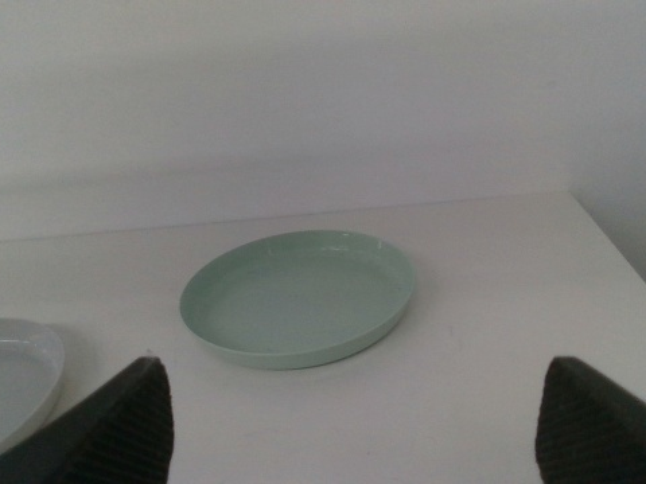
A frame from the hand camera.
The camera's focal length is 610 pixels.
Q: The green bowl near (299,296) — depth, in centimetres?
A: 48.9 centimetres
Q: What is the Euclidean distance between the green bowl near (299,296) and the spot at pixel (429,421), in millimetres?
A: 169 millimetres
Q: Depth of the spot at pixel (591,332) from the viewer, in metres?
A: 0.413 metres
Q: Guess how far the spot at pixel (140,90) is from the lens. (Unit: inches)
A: 23.1 inches
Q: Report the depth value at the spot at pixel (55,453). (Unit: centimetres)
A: 8.0 centimetres
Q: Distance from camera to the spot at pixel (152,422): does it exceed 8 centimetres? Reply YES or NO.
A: YES
